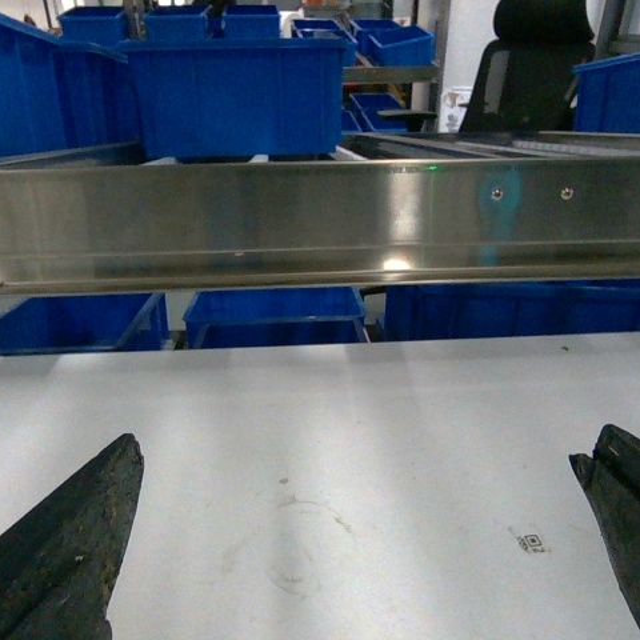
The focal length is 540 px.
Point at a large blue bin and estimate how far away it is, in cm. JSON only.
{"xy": [224, 96], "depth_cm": 83.4}
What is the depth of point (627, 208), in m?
0.436
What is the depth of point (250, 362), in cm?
49.4
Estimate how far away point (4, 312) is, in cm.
121.1
